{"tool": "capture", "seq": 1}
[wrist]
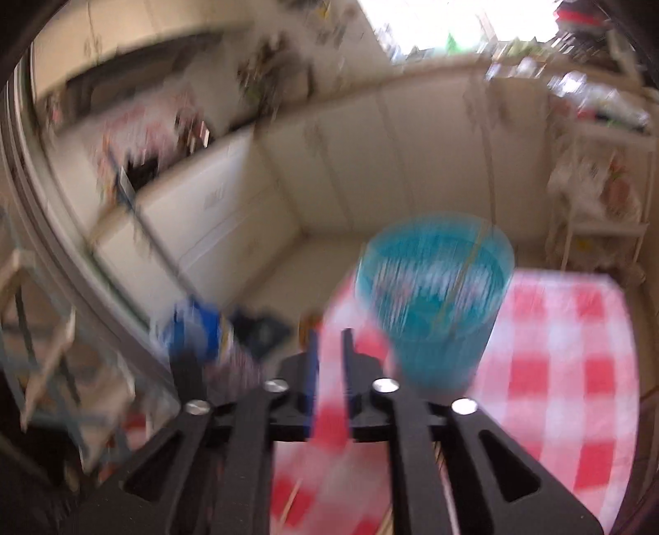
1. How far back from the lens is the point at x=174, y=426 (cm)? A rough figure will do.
5
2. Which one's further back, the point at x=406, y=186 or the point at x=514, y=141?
point at x=406, y=186
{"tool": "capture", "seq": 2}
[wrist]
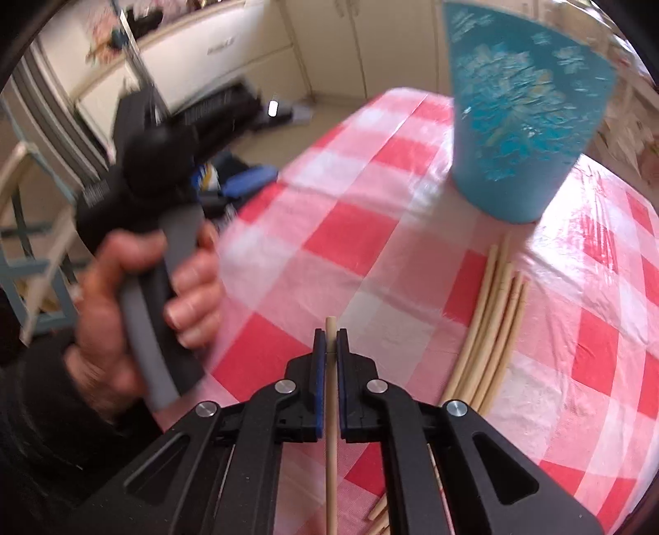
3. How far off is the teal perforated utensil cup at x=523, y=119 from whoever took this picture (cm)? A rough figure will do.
11
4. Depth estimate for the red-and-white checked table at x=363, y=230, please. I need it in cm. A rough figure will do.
20
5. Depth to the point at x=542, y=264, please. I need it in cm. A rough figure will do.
15
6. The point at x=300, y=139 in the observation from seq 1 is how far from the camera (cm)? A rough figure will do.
111
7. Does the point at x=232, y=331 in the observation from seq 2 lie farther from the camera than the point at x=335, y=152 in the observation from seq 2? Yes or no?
No.
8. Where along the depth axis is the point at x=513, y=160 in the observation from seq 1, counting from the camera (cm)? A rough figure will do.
66
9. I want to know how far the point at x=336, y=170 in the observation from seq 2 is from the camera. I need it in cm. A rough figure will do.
24
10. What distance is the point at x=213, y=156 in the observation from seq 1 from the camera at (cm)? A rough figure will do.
105
